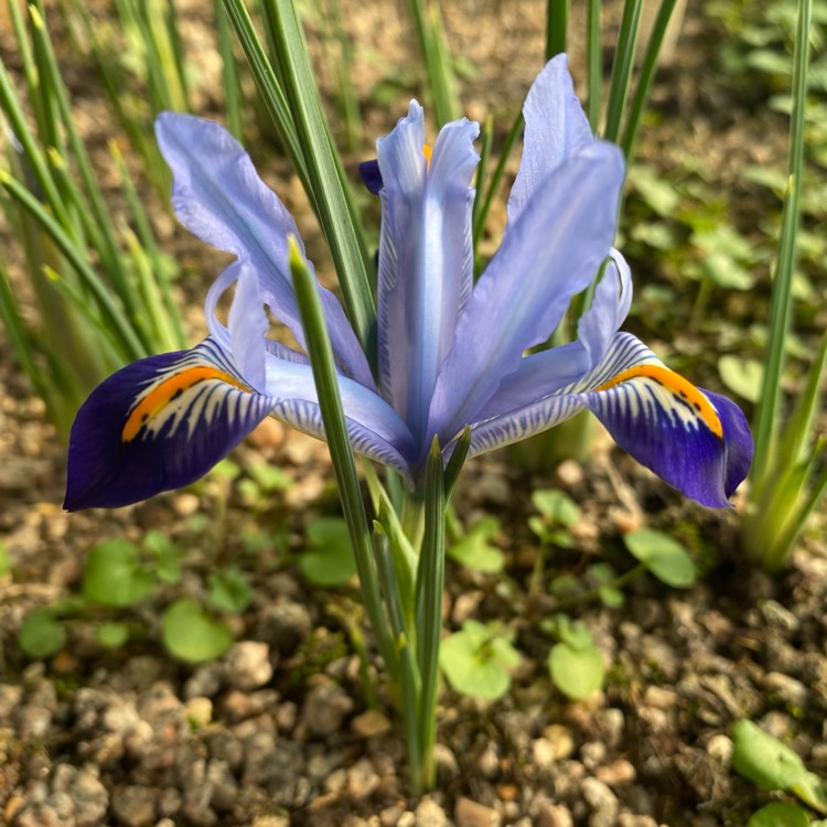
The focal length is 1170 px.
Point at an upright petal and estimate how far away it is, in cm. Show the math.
Location: (422, 257)
Endpoints: (412, 429), (419, 108)
Apparent span = sqrt((419 - 412)^2 + (429 - 108)^2) = 321 px
Actual span ≈ 3.4 cm
Depth = focal length * actual span / apparent span = 1170 * 3.4 / 321 = 12.4 cm
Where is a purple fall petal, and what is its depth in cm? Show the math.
Location: (644, 421)
Endpoints: (474, 426), (752, 446)
Apparent span = sqrt((752 - 474)^2 + (446 - 426)^2) = 279 px
Actual span ≈ 2.8 cm
Depth = focal length * actual span / apparent span = 1170 * 2.8 / 279 = 11.7 cm
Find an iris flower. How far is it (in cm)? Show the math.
Location: (418, 321)
Endpoints: (93, 393), (627, 304)
Apparent span = sqrt((627 - 93)^2 + (393 - 304)^2) = 541 px
Actual span ≈ 5.4 cm
Depth = focal length * actual span / apparent span = 1170 * 5.4 / 541 = 11.7 cm
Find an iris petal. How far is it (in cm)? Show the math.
Location: (203, 423)
Endpoints: (71, 440), (382, 400)
Apparent span = sqrt((382 - 71)^2 + (440 - 400)^2) = 314 px
Actual span ≈ 3.0 cm
Depth = focal length * actual span / apparent span = 1170 * 3.0 / 314 = 11.2 cm
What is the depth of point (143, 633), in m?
0.167
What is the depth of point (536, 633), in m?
0.169
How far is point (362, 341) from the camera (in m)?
0.131
